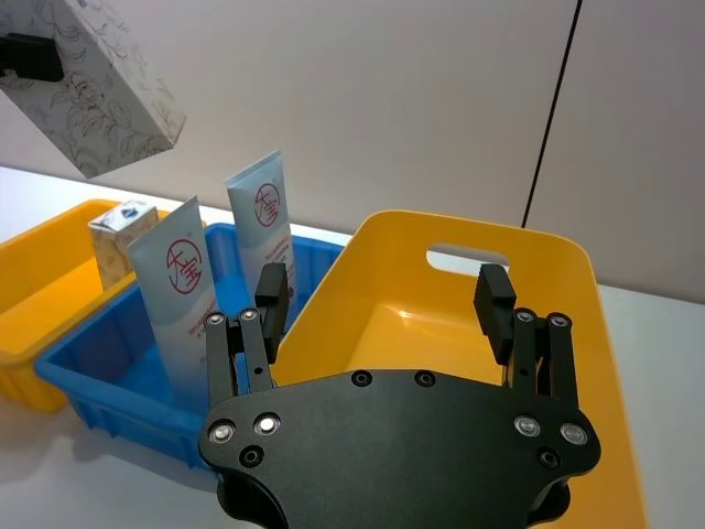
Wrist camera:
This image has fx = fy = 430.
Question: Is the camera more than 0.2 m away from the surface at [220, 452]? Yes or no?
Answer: no

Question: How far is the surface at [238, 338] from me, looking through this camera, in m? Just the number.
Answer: 0.16

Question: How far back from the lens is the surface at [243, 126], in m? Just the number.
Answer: 0.59

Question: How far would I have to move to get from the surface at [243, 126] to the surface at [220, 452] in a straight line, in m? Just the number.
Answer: 0.55

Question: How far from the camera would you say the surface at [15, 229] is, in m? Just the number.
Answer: 0.62

